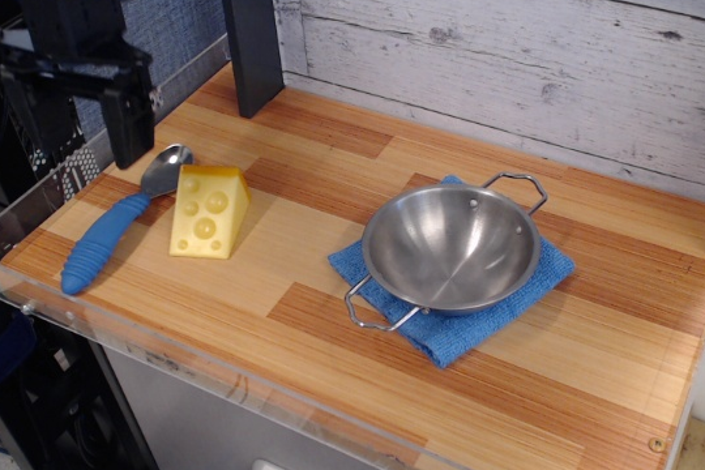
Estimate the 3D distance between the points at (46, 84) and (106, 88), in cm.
4.1
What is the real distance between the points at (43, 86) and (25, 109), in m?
0.02
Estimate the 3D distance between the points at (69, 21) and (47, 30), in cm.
1.4
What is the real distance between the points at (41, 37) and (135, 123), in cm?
6.4
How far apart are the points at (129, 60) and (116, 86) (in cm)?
1.7
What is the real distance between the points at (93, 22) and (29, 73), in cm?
5.2
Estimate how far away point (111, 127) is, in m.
0.43
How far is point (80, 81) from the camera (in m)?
0.43
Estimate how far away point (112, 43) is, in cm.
42.8
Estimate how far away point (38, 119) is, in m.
0.45
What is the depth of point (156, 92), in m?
0.43
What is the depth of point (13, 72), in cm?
43.5
